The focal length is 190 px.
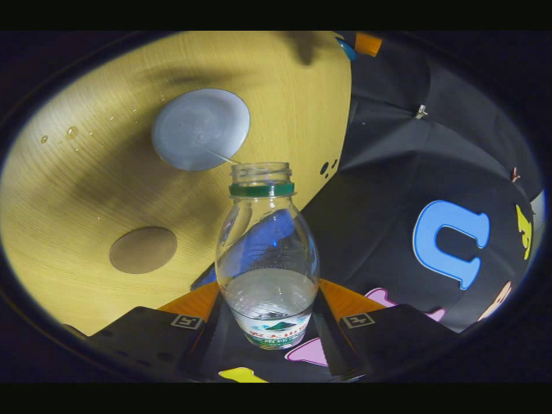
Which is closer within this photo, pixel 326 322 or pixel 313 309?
pixel 326 322

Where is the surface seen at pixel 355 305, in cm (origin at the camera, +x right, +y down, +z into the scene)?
(4.7, 6.2, 8.7)

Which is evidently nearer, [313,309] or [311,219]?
[313,309]

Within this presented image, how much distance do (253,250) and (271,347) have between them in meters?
0.098

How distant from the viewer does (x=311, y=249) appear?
10.0cm

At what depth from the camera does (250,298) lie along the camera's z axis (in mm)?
89

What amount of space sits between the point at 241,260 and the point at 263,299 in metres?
0.027

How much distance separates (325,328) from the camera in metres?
0.078

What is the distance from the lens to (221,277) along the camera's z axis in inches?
3.79

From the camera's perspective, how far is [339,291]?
0.353 ft

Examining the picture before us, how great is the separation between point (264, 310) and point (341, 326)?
0.043 metres

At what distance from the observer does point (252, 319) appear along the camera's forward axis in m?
0.091

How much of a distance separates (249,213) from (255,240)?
0.015 metres

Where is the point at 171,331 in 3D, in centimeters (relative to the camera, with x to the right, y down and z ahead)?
(-4.4, 5.9, 5.4)

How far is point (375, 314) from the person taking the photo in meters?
0.070

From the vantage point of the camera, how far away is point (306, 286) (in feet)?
0.311

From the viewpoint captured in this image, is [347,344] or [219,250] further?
[219,250]

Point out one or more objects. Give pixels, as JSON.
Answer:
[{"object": "coaster", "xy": [143, 249]}, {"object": "clear water bottle", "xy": [267, 259]}, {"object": "teacup", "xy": [200, 129]}]
